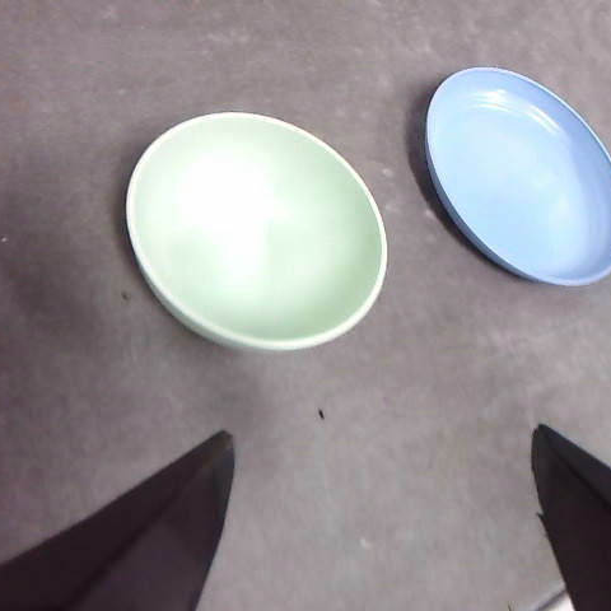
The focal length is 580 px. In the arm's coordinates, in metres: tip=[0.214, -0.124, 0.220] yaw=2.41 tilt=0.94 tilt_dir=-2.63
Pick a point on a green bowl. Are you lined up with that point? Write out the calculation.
Green bowl: at (255, 225)
Where the gripper would land if it went straight down: (223, 554)
Offset right in the picture ≈ -0.010 m, ignoring height (the point only appears right of the landing spot because of the viewpoint)
Offset up in the picture ≈ 0.180 m
Picture right, in the arm's axes = (cos(yaw), sin(yaw)) = (cos(2.41), sin(2.41)) = (-0.744, 0.668)
Picture up, in the arm's axes = (-sin(yaw), cos(yaw)) = (-0.668, -0.744)
Move = offset right · picture right + offset up · picture up = -0.010 · (-0.744, 0.668) + 0.180 · (-0.668, -0.744) = (-0.113, -0.141) m
Target = tip + move = (0.214, -0.124) + (-0.113, -0.141) = (0.101, -0.265) m
Length of the move = √((-0.113)² + (-0.141)²) = 0.181 m
Lined up (within 0.02 m)? 0.181 ≥ 0.02, so no
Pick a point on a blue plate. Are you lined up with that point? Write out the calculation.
Blue plate: at (526, 178)
Where the gripper would land if it went straight down: (223, 554)
Offset right in the picture ≈ 0.212 m
Offset up in the picture ≈ 0.302 m
Picture right, in the arm's axes = (cos(yaw), sin(yaw)) = (cos(2.41), sin(2.41)) = (-0.744, 0.668)
Picture up, in the arm's axes = (-sin(yaw), cos(yaw)) = (-0.668, -0.744)
Move = offset right · picture right + offset up · picture up = 0.212 · (-0.744, 0.668) + 0.302 · (-0.668, -0.744) = (-0.359, -0.083) m
Target = tip + move = (0.214, -0.124) + (-0.359, -0.083) = (-0.145, -0.207) m
Length of the move = √((-0.359)² + (-0.083)²) = 0.368 m
Lined up (within 0.02 m)? 0.368 ≥ 0.02, so no
